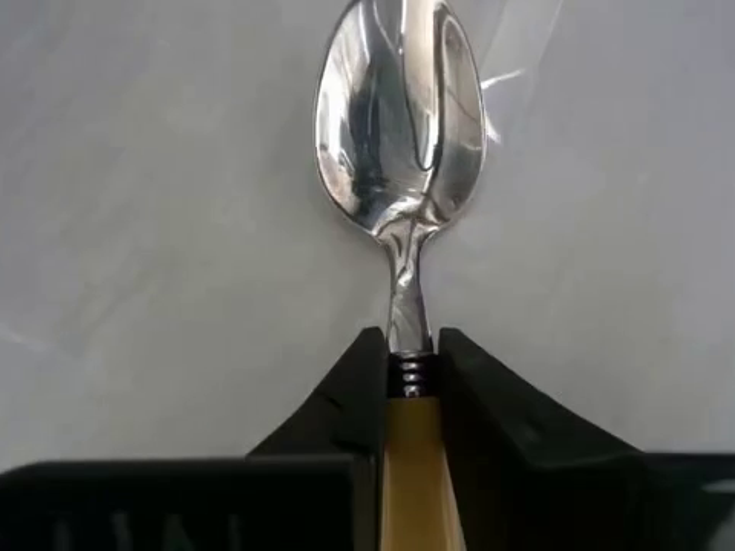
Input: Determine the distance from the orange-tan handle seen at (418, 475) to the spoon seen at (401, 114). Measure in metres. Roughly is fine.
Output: roughly 0.08 m
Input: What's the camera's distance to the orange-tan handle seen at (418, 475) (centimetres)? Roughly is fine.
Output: That's 10 cm.
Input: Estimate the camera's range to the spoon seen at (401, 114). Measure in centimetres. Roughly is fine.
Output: Its depth is about 11 cm.
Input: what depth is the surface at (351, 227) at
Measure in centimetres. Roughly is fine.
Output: Looks like 12 cm.
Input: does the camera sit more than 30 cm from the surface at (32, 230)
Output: Nope
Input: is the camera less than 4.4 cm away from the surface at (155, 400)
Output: Nope
